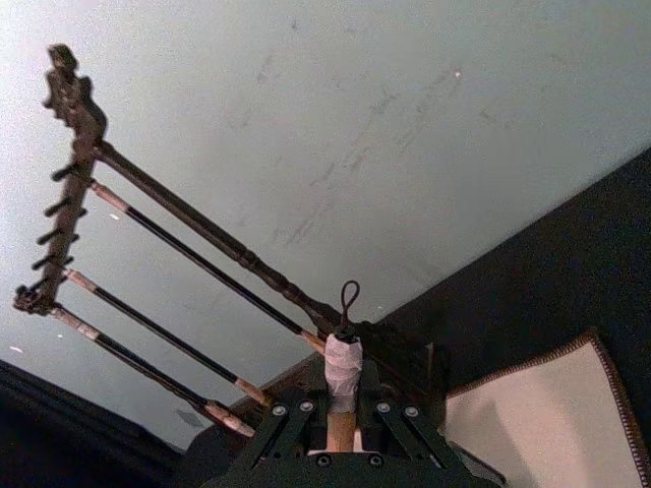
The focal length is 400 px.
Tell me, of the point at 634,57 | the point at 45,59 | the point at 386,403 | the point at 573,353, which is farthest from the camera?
the point at 45,59

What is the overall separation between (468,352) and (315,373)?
24.4cm

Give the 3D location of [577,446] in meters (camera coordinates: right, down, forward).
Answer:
(0.144, 0.115, 0.225)

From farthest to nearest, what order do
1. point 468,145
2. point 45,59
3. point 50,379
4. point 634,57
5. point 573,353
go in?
1. point 50,379
2. point 45,59
3. point 468,145
4. point 634,57
5. point 573,353

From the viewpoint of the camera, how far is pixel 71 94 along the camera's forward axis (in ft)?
0.791

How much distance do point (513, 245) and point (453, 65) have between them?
0.180 meters

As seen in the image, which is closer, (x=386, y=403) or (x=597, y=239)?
(x=386, y=403)

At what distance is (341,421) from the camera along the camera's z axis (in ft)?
0.500

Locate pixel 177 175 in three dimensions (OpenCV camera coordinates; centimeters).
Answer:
(-17.2, -8.2, 47.2)

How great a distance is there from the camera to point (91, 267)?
638 millimetres

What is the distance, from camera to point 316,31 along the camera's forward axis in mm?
335

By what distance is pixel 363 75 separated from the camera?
13.74 inches

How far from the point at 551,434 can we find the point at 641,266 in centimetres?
12.5

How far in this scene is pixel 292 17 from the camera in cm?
33.4

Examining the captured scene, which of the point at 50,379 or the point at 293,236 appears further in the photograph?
the point at 50,379

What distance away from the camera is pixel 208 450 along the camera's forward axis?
814 mm

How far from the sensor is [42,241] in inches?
12.55

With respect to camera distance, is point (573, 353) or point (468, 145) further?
point (468, 145)

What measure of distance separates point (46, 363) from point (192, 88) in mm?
848

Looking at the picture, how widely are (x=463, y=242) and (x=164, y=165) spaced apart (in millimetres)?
351

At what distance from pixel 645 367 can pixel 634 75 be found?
21.8 cm

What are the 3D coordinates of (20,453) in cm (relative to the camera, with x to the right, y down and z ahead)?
(-68.9, 47.8, 90.6)

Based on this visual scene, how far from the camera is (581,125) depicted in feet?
1.084
